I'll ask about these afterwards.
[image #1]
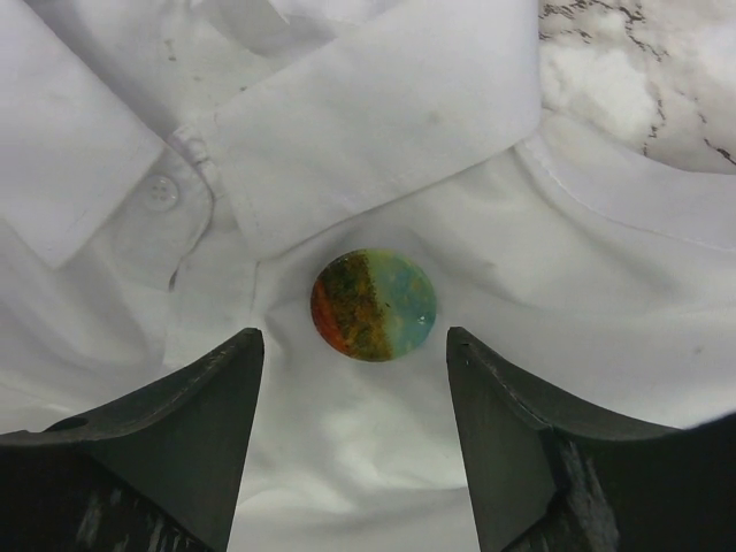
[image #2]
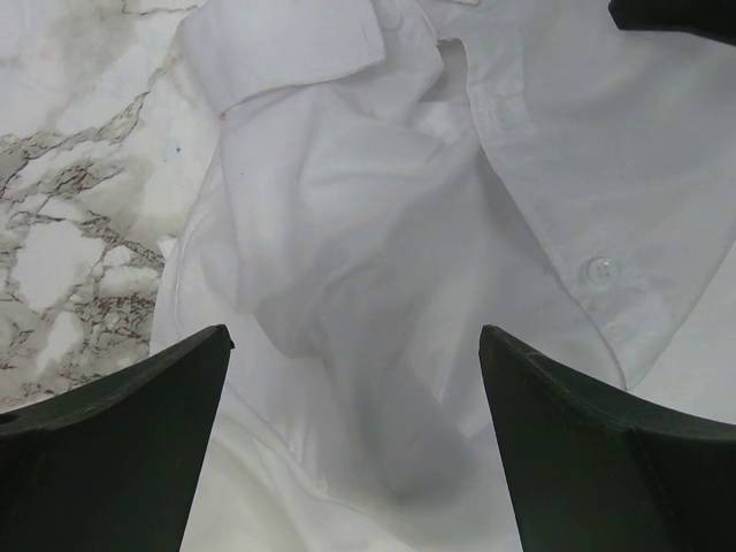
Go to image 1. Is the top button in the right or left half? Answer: left
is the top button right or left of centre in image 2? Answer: right
